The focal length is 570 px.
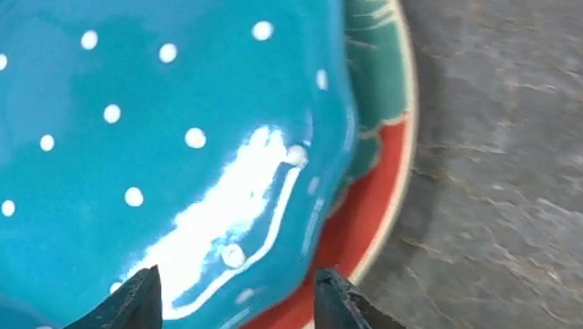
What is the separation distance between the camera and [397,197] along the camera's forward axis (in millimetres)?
190

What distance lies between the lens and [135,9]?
0.750 feet

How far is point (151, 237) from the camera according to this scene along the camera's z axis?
214mm

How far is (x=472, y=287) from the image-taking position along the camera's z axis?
0.208 meters

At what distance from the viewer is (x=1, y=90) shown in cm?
24.0

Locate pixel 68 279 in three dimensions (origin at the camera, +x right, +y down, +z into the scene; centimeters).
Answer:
(-9.1, 4.7, 22.2)

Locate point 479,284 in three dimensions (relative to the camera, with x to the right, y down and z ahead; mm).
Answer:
(67, 43, 207)

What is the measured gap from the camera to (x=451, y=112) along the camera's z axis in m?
0.217

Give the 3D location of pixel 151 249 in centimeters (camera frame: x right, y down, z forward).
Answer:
(-5.4, 3.2, 21.4)

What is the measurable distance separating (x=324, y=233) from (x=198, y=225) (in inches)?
1.83

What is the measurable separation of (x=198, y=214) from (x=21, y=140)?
8.8cm

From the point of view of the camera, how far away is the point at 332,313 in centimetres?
11.5

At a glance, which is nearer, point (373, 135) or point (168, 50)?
point (373, 135)

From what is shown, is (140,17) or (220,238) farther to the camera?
(140,17)

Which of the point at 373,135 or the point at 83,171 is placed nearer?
the point at 373,135

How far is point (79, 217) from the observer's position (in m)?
0.224

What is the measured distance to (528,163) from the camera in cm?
20.8

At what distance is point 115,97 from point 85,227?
0.054 meters

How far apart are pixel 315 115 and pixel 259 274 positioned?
0.192ft

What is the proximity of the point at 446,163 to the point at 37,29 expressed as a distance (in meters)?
0.175

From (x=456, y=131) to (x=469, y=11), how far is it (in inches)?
1.73
